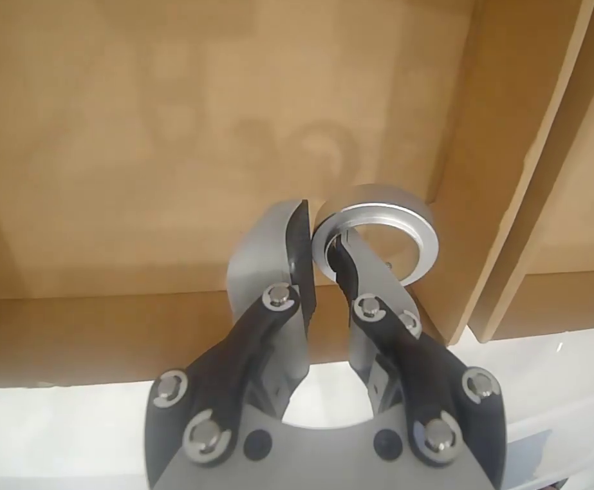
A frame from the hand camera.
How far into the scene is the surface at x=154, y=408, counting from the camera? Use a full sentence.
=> The surface at x=154, y=408 sits 0.069 metres from the camera.
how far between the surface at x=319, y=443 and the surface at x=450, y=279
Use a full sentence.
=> A straight line from the surface at x=319, y=443 to the surface at x=450, y=279 would be 0.161 metres long.
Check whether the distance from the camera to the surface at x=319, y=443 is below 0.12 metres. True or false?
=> true
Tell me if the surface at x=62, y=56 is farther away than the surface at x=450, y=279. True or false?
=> false
